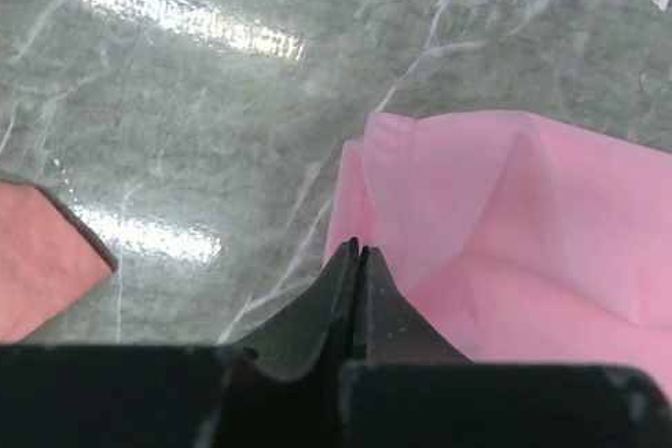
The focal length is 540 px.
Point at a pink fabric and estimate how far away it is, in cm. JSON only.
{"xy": [21, 264], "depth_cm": 21.9}
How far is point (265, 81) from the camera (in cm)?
23.8
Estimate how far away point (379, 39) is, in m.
0.243
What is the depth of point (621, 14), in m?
0.259
